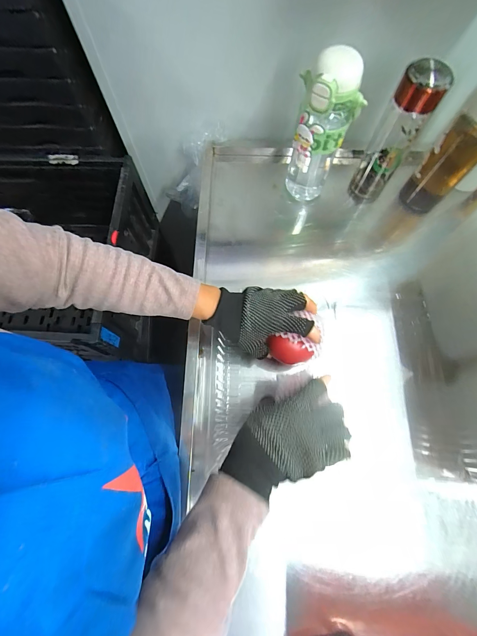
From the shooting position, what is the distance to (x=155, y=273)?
0.354 meters

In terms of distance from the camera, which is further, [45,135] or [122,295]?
[45,135]

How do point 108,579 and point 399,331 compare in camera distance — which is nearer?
point 108,579

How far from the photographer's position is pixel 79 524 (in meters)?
0.179

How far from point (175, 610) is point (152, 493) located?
4.18 inches

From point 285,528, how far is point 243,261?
2.657 ft

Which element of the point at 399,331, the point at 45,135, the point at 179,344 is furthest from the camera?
the point at 179,344

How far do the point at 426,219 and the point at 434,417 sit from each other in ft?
1.430

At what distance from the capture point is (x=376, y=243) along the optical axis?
69.3 centimetres

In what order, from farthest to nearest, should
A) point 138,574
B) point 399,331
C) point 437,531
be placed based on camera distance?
point 399,331 > point 437,531 > point 138,574

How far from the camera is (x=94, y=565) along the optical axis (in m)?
0.179

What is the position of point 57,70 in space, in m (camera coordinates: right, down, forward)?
(-0.295, -0.403, 0.458)

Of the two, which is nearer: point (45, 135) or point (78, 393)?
point (78, 393)

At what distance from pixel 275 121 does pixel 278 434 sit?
610mm

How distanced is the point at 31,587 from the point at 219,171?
61.4 centimetres

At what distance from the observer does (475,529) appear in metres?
0.385

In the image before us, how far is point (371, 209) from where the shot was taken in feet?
2.049

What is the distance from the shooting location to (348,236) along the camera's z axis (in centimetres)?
68.7

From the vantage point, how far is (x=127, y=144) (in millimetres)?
649

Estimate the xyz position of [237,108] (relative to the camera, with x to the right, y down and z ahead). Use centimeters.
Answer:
(-0.2, -41.5, 55.8)

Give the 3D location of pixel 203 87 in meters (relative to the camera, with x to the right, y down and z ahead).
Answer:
(-0.061, -0.408, 0.499)

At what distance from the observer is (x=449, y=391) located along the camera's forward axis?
1.412ft

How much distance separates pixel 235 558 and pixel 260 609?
20.0 cm
